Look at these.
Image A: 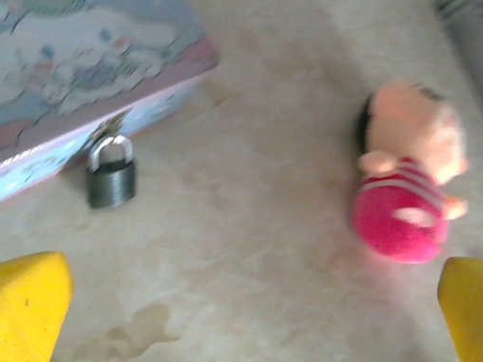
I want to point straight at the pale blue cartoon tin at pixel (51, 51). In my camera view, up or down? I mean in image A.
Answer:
Up.
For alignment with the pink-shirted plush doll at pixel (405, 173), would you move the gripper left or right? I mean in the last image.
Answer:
Right.
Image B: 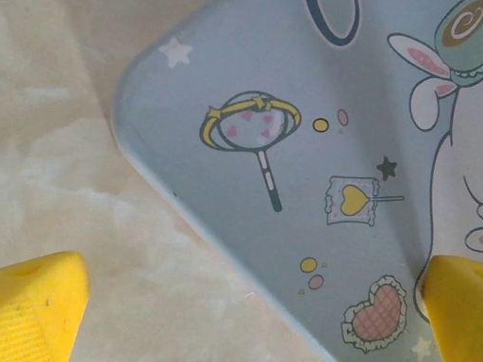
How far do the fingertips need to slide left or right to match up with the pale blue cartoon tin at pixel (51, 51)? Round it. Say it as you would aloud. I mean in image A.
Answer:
Left by eleven centimetres.
